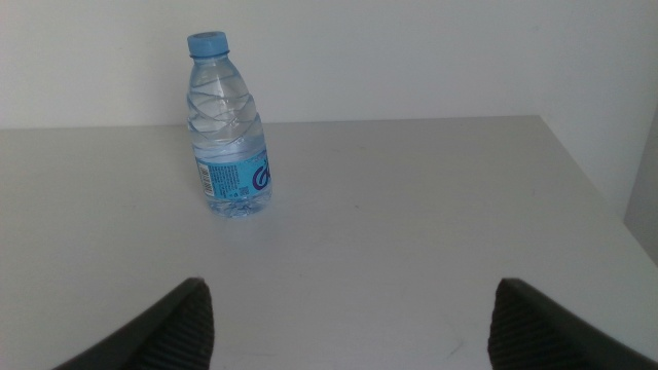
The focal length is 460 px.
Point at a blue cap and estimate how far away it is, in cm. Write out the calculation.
Location: (207, 44)
Opposite edges: (188, 47), (227, 41)
Apparent size = sqrt((227 - 188)^2 + (47 - 41)^2) = 39 px
Actual size: about 3.1 cm
Depth = focal length * actual size / apparent size = 460 * 3.1 / 39 = 36.6 cm
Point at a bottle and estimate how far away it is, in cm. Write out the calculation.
Location: (224, 126)
Opposite edges: (203, 33), (246, 215)
Apparent size = sqrt((246 - 203)^2 + (215 - 33)^2) = 187 px
Actual size: about 16.7 cm
Depth = focal length * actual size / apparent size = 460 * 16.7 / 187 = 41.1 cm
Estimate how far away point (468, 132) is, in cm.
60.3
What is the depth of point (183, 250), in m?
0.408
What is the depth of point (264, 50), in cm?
60.5
